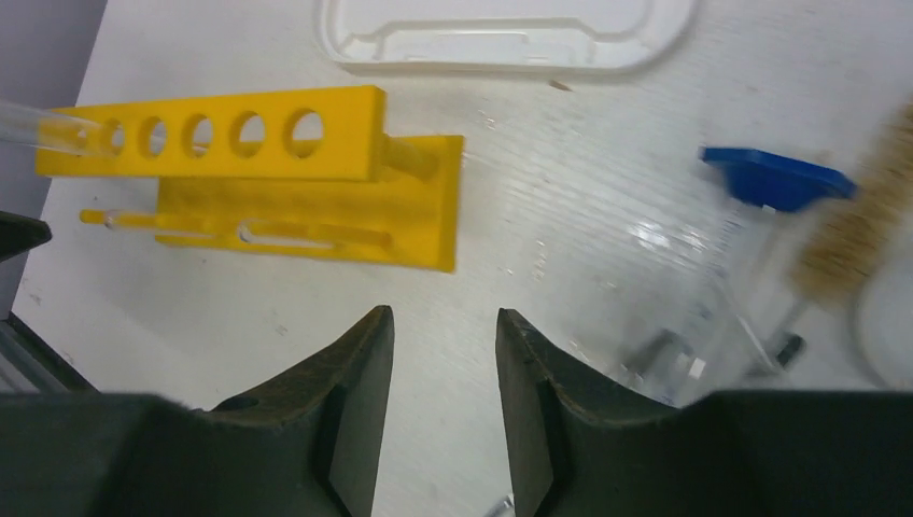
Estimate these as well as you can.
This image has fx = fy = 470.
I need to move sideways to line up with the blue cap, and the move is 5 inches to the right.
The fingertips would come level with the yellow holed rack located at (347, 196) after a forward move of 5 inches.
Measured along the approach axis, the fingertips are short of the blue cap by 2 inches.
With respect to the fingers, the yellow holed rack is located on the left.
